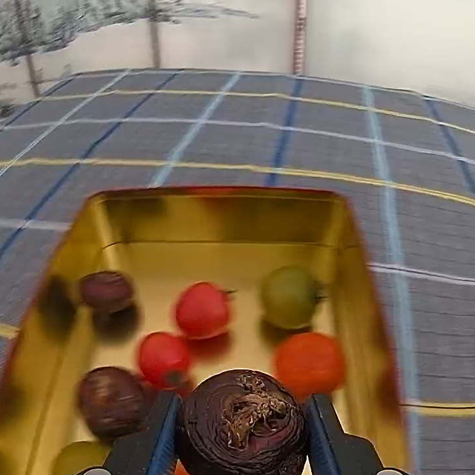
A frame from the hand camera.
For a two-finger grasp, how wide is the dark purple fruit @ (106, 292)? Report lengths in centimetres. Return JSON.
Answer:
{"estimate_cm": 3.1}
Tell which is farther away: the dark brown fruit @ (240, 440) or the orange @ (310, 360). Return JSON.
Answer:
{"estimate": "orange"}
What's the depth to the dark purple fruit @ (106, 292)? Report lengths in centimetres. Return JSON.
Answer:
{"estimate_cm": 22.6}
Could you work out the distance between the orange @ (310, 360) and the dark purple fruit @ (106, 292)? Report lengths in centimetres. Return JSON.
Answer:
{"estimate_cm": 12.2}
